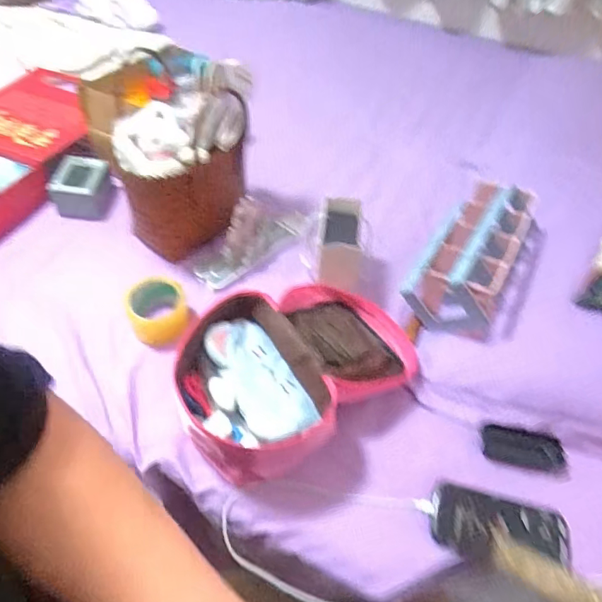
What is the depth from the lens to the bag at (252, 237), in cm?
86.0
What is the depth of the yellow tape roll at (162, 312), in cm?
76.2
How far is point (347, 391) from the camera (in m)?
0.622
